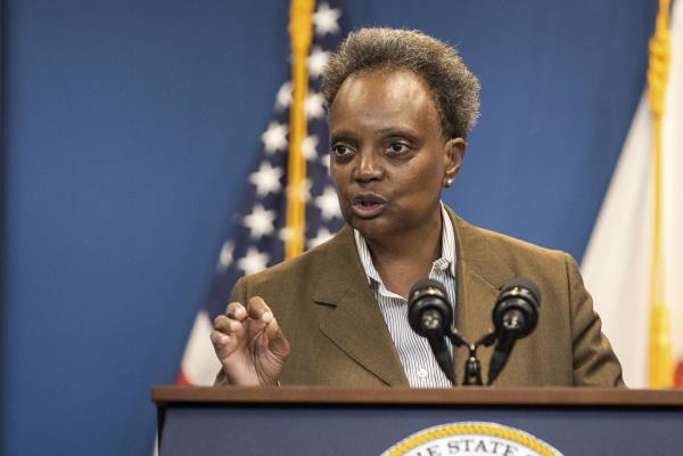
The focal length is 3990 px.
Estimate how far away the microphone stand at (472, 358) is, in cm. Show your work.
Edge pixels: (483, 335), (483, 385)
True size parallel to the image plane: about 5.1 cm
Apparent size = 385 - 335 = 50 px
Distance = focal length * true size / apparent size = 3990 * 5.1 / 50 = 407.0 cm
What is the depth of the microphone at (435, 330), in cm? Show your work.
Edge pixels: (442, 284), (446, 377)
True size parallel to the image plane: about 9.4 cm
Apparent size = sqrt((446 - 442)^2 + (377 - 284)^2) = 93 px
Distance = focal length * true size / apparent size = 3990 * 9.4 / 93 = 403.3 cm
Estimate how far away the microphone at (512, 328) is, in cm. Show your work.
Edge pixels: (504, 287), (495, 381)
True size parallel to the image plane: about 9.6 cm
Apparent size = sqrt((504 - 495)^2 + (381 - 287)^2) = 94 px
Distance = focal length * true size / apparent size = 3990 * 9.6 / 94 = 407.5 cm
